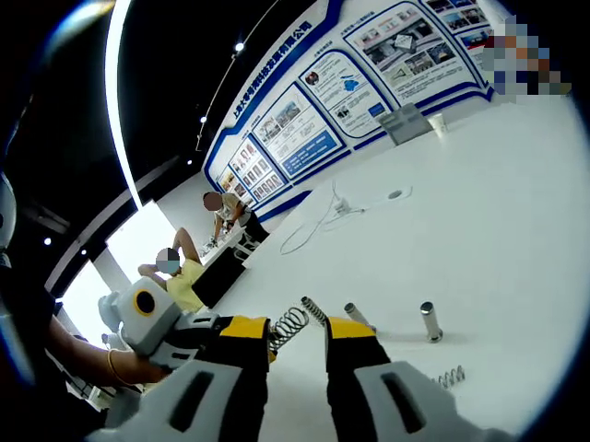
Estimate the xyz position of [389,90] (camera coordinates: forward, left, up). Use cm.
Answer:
(144.3, -92.6, 139.4)

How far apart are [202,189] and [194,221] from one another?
2.914 feet

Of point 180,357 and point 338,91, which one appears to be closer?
point 180,357

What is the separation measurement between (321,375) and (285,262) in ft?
1.262

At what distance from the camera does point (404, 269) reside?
24.2cm

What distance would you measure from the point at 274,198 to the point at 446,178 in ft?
11.366

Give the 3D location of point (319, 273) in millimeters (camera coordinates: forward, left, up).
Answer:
(390, -43, -93)

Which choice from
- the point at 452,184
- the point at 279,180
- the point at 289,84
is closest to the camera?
the point at 452,184

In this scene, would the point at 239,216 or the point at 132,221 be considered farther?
the point at 132,221

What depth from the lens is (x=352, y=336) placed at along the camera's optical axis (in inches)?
3.14

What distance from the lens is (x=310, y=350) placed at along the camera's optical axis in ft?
0.749

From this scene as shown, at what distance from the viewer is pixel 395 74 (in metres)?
1.278

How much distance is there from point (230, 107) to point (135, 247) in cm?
361.3

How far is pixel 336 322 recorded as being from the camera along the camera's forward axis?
0.309 feet

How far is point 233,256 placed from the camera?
2.420ft

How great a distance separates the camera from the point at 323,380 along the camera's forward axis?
17.2 cm

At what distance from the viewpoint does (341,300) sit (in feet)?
0.915

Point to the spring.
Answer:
[289, 324]
